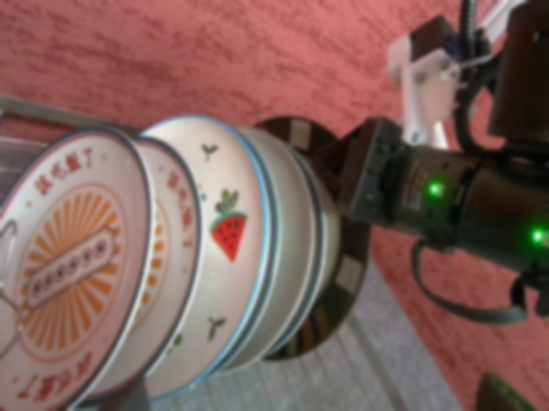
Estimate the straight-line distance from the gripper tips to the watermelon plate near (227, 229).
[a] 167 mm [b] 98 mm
a
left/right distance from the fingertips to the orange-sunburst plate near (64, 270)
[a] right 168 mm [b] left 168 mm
b
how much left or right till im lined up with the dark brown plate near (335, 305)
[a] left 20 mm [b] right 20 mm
b
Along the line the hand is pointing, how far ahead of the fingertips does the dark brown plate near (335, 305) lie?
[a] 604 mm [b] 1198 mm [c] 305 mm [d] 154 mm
d
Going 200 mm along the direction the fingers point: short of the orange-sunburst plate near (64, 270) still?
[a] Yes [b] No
b
